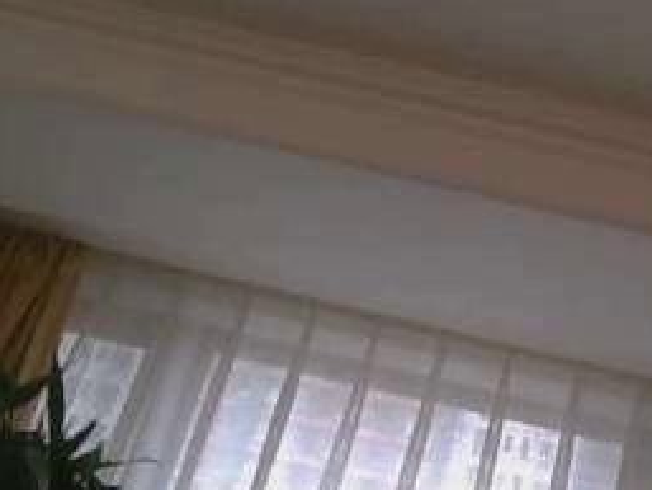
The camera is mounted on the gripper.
**Question:** Range to the spot at (206, 338)?
[A] 2.9 meters
[B] 1.4 meters
**Answer:** [A]

**Question:** Which is the closer of the two, the spot at (150, 384) or the spot at (567, 112)?
[A] the spot at (567, 112)
[B] the spot at (150, 384)
**Answer:** [A]

**Question:** Less than 3 meters from the camera: is that where the spot at (546, 305) is?
[A] Yes
[B] No
**Answer:** [A]

**Question:** What's the z-distance of the spot at (97, 130) from the camera?
[A] 4.6 meters
[B] 0.5 meters
[C] 2.2 meters
[D] 1.1 meters
**Answer:** [C]

